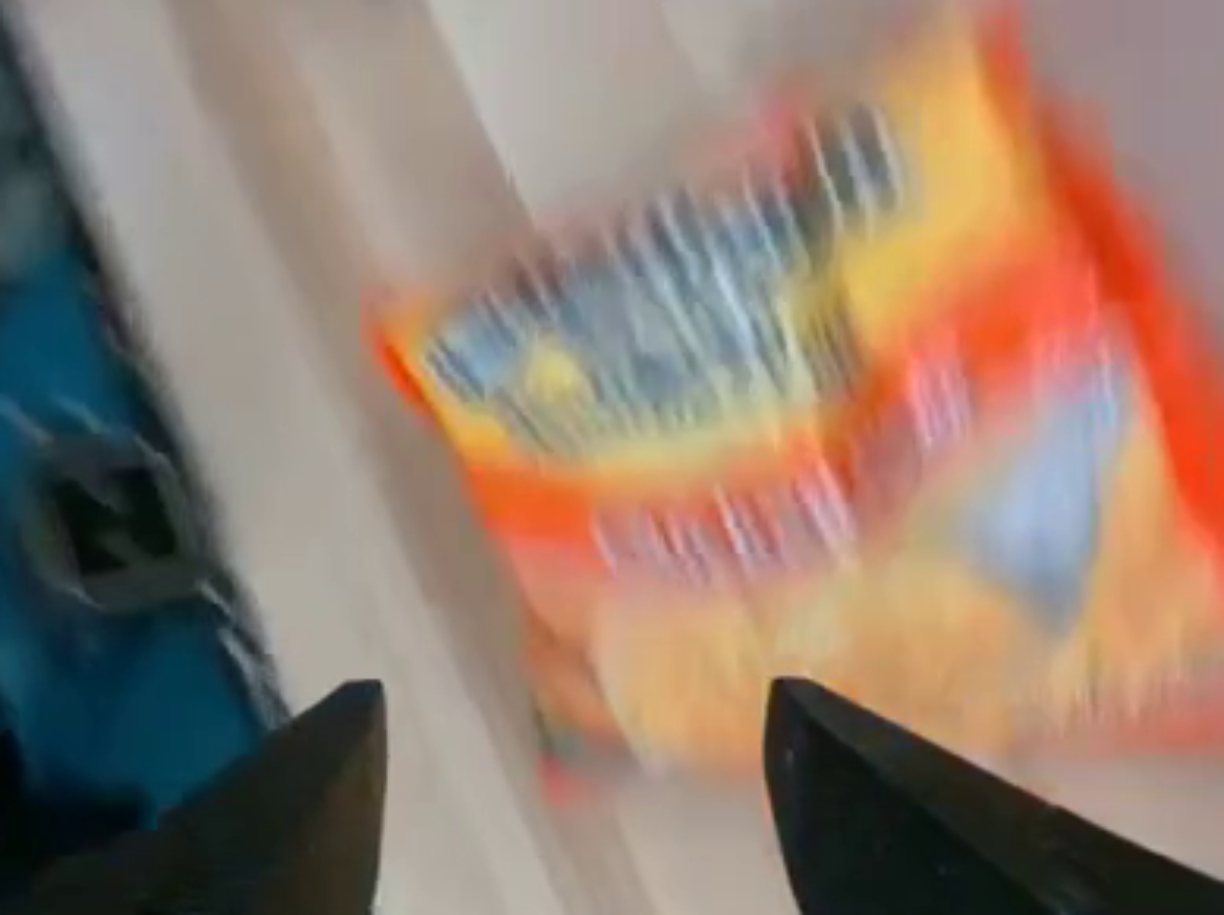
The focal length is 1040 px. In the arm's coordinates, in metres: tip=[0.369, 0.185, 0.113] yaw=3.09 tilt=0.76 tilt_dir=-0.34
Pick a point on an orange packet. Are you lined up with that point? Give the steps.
Orange packet: pixel (885, 473)
Going straight down, the gripper lands at: (899, 626)
Gap right in the image ≈ -0.003 m
Gap up in the image ≈ 0.024 m
Image right, in the arm's axes = (cos(yaw), sin(yaw)) = (cos(3.09), sin(3.09)) = (-0.999, 0.052)
Image up, in the arm's axes = (-sin(yaw), cos(yaw)) = (-0.052, -0.999)
Move = gap right × image right + gap up × image up = -0.003 × (-0.999, 0.052) + 0.024 × (-0.052, -0.999) = (0.002, -0.024) m
Goal = tip + move = (0.369, 0.185) + (0.002, -0.024) = (0.371, 0.161) m
Length of the move = √(0.002² + (-0.024)²) = 0.024 m
Lined up (within 0.02 m)? 0.024 ≥ 0.02, so no
